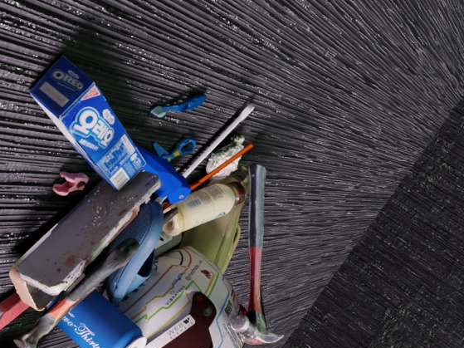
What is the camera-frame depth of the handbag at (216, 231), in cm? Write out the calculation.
Opposite edges: (244, 166), (215, 264)
Physical size parallel to the image plane ~ 19.1 cm
Size in the image = sqrt((244 - 215)**2 + (264 - 166)**2) = 102 px
Focal length ~ 760 px
Distance from the camera = focal length * physical size / size in the image = 760 * 19.1 / 102 = 142.3 cm
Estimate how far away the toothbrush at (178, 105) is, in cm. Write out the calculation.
Opposite edges: (150, 113), (206, 98)
Physical size parallel to the image plane ~ 8.1 cm
Size in the image = sqrt((206 - 150)**2 + (113 - 98)**2) = 58 px
Distance from the camera = focal length * physical size / size in the image = 760 * 8.1 / 58 = 106.1 cm
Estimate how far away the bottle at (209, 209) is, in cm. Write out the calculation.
Opposite edges: (162, 226), (245, 191)
Physical size parallel to the image plane ~ 15.0 cm
Size in the image = sqrt((245 - 162)**2 + (226 - 191)**2) = 90 px
Distance from the camera = focal length * physical size / size in the image = 760 * 15.0 / 90 = 126.7 cm
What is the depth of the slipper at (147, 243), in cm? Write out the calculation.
Opposite edges: (144, 203), (120, 302)
Physical size parallel to the image plane ~ 15.0 cm
Size in the image = sqrt((144 - 120)**2 + (302 - 203)**2) = 102 px
Distance from the camera = focal length * physical size / size in the image = 760 * 15.0 / 102 = 111.8 cm
